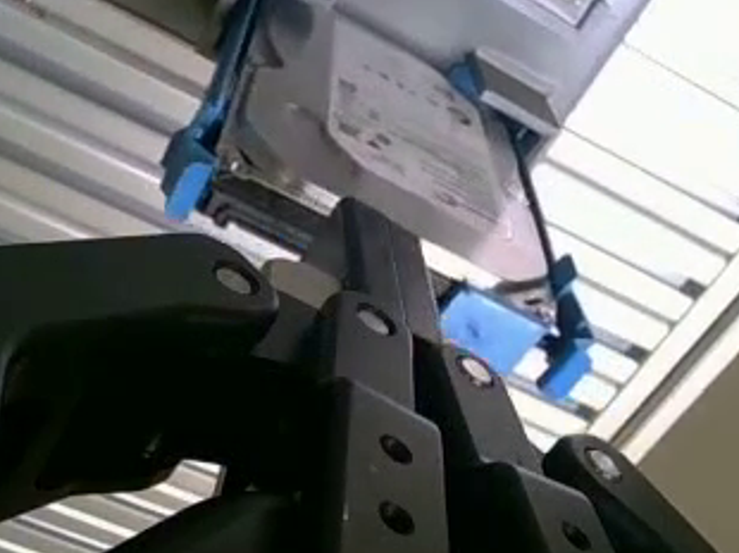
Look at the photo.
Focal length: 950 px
As for pixel <458, 394> and pixel <423, 103>, the farther away is pixel <423, 103>.
Seen from the camera, pixel <435, 492> lies at a depth of 3.5 inches.
Subtracting the depth of pixel <609, 520> from that of pixel <220, 75> gives 6.2 inches.
From the viewpoint of this photo, pixel <5, 146> is 14.9 inches away.
Pixel <487, 382> is at a depth of 4.8 inches.
